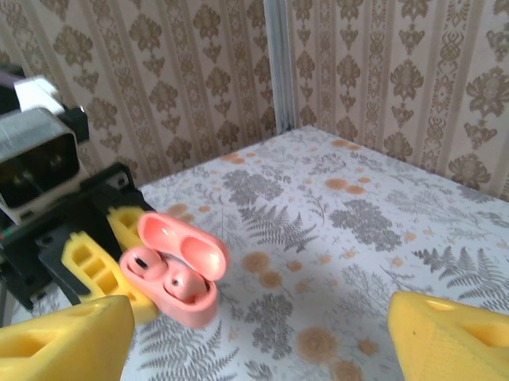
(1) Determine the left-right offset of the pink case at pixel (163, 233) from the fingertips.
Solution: 53 millimeters left
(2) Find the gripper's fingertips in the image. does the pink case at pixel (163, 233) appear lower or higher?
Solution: higher
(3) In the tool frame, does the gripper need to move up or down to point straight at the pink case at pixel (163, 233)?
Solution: down
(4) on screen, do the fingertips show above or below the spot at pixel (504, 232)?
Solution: below
